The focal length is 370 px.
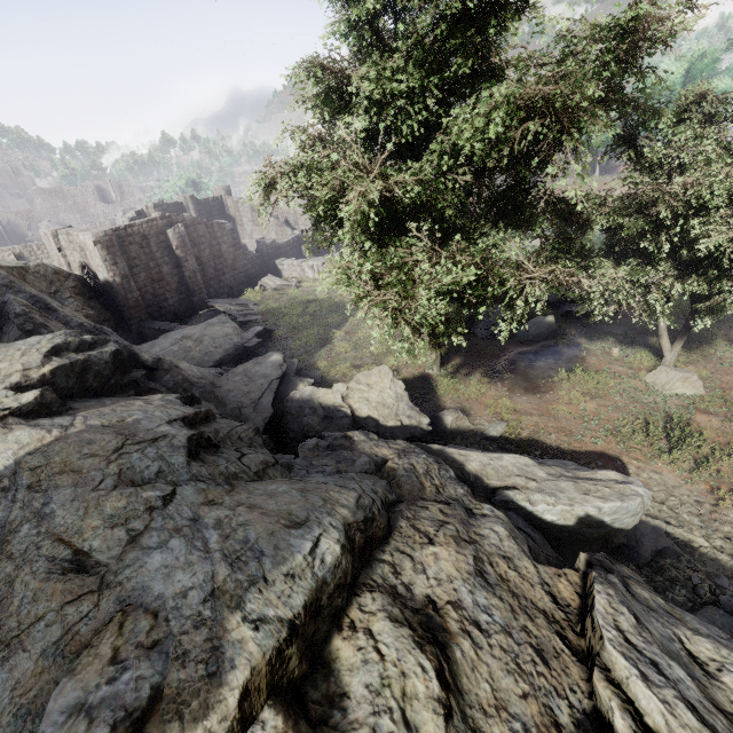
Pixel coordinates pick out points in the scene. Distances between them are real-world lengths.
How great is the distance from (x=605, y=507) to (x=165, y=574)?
7327 millimetres

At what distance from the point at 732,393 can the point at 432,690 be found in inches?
584

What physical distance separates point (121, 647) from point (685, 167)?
50.0 ft

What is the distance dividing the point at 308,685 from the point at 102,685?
5.29 ft

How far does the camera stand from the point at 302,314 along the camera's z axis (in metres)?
25.5

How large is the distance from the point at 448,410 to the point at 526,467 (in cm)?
524

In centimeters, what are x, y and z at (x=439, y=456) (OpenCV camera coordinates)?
(162, 200, 816)

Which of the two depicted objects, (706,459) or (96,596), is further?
(706,459)

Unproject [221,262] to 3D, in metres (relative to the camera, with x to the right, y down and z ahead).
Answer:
(-12.12, -8.67, 30.67)

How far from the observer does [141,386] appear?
10258 millimetres

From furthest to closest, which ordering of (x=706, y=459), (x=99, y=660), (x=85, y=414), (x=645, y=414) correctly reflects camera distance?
(x=645, y=414) > (x=706, y=459) > (x=85, y=414) > (x=99, y=660)

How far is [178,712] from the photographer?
2684 millimetres

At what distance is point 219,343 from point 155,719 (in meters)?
19.4

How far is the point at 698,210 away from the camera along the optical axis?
9.55 meters

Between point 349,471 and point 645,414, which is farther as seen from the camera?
point 645,414

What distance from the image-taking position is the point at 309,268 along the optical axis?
3316 cm

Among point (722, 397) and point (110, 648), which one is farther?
point (722, 397)

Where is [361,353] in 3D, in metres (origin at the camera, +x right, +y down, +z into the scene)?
(-0.27, -0.69, 19.11)

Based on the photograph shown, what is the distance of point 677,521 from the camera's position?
28.8 ft

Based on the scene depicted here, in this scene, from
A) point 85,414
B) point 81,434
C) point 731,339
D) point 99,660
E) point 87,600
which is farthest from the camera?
point 731,339

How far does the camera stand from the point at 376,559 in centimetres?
459

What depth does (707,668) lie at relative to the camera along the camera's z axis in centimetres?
400

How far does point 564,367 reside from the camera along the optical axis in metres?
15.1
